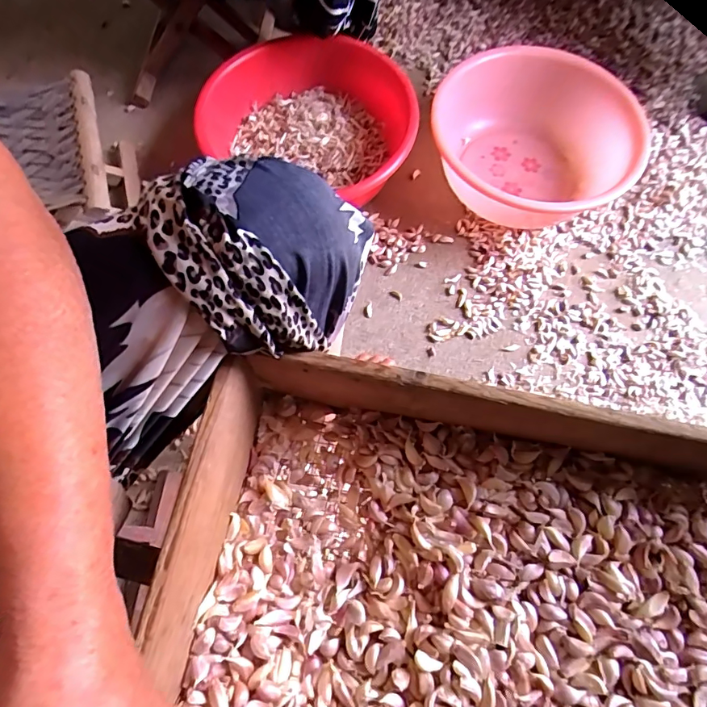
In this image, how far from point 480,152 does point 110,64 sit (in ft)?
2.628

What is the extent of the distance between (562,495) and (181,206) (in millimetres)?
346

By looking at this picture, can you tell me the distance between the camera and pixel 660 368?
76.3cm

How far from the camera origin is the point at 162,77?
0.990 m

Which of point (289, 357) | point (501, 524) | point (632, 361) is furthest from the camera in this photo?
point (632, 361)

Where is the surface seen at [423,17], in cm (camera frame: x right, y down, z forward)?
(16.0, -76.9, 105.7)

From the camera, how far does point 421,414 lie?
373 millimetres

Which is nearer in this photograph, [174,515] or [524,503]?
[174,515]

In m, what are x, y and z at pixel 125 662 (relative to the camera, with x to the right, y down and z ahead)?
(-0.101, 0.137, 0.205)

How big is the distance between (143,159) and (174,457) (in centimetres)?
62.1

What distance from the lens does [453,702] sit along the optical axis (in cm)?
31.4

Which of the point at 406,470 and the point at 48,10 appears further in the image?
the point at 48,10

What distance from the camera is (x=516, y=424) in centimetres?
35.0

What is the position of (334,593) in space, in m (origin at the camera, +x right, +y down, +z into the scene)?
(-0.015, 0.186, 0.358)

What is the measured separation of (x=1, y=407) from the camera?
0.213 m

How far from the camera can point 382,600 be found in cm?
35.4

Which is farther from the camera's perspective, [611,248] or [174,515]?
[611,248]

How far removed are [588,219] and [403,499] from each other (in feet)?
2.380

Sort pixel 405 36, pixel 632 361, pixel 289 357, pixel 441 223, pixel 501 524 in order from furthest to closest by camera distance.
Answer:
pixel 405 36, pixel 441 223, pixel 632 361, pixel 501 524, pixel 289 357

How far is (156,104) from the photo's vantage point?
96.7 centimetres

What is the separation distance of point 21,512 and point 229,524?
18.2cm

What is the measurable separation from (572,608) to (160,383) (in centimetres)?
33.4

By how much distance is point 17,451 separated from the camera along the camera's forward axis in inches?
8.27
